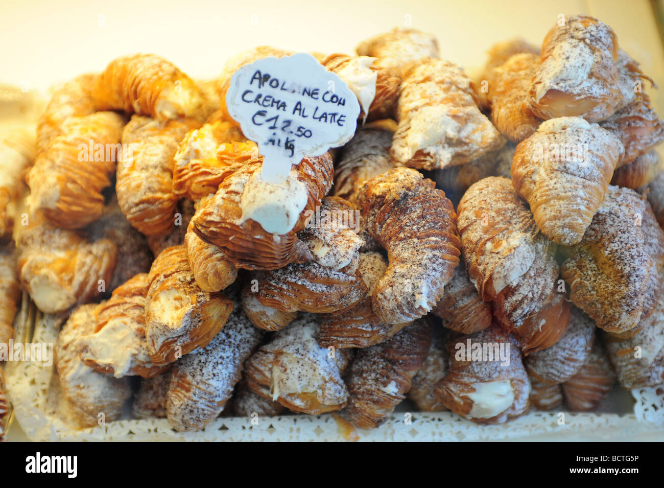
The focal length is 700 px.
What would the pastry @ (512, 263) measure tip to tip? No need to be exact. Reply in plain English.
The true length of the pastry @ (512, 263), not its pixel size, is 11 centimetres.
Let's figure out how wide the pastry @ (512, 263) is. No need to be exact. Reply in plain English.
In reality, the pastry @ (512, 263) is 5 centimetres wide.
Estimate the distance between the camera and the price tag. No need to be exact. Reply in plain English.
The depth of the price tag is 37 centimetres.
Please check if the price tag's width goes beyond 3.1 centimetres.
Yes
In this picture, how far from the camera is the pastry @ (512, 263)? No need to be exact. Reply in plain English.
Seen from the camera, the pastry @ (512, 263) lies at a depth of 41 centimetres.
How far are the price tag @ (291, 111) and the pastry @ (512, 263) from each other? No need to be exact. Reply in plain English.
Going straight from the price tag @ (291, 111) to the pastry @ (512, 263) covers 16 centimetres.
